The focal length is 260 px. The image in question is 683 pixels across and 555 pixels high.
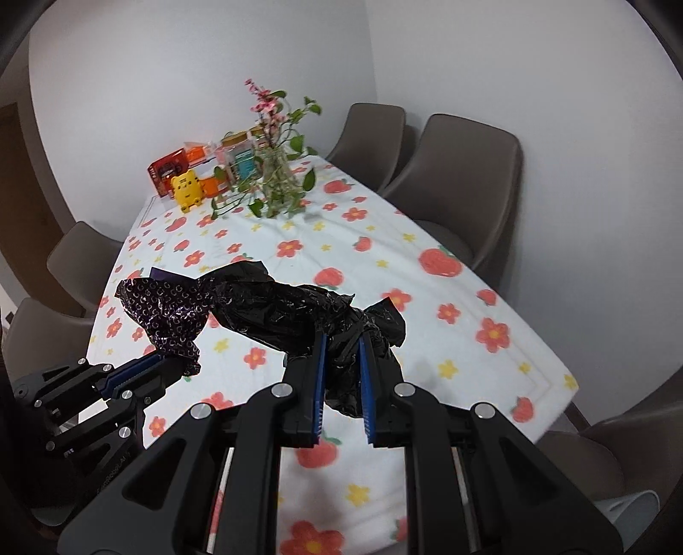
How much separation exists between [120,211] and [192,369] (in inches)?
53.80

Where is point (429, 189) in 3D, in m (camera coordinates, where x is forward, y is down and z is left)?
(0.901, -0.314, -0.327)

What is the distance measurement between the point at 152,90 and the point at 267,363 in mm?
1244

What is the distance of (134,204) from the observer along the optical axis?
38.71 inches

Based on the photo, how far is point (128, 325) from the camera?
414 mm

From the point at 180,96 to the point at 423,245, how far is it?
1189mm

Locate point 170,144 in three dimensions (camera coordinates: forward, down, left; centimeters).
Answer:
(92.2, -60.0, 79.1)

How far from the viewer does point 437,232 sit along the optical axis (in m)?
0.945

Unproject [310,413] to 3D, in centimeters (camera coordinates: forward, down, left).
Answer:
(7.0, 4.1, 0.9)

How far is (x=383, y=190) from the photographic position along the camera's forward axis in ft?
3.339

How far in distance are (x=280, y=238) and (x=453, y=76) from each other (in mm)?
861

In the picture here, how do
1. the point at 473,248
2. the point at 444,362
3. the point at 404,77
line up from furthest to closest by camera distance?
1. the point at 404,77
2. the point at 473,248
3. the point at 444,362

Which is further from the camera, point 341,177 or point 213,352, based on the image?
point 341,177

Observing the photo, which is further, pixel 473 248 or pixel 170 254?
pixel 473 248

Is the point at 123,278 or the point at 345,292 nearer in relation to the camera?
the point at 345,292

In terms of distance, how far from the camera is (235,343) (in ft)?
1.193

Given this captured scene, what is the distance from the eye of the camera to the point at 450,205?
846mm

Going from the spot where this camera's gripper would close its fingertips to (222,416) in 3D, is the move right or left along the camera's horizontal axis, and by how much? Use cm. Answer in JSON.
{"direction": "left", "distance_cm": 3.9}

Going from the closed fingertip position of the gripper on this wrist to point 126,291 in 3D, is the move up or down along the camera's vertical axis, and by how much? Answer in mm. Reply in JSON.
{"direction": "up", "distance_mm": 26}

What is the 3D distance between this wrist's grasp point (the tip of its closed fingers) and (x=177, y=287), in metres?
0.112

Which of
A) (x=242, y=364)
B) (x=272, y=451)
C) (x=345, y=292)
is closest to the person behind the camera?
(x=272, y=451)

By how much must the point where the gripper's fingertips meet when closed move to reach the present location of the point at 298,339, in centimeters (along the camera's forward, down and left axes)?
(-0.4, -0.5, 2.2)

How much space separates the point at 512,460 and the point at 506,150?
875 mm

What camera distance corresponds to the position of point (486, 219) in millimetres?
743

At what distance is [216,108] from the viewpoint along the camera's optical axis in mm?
923

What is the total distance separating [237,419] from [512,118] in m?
0.942

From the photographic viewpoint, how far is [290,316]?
4.87 inches
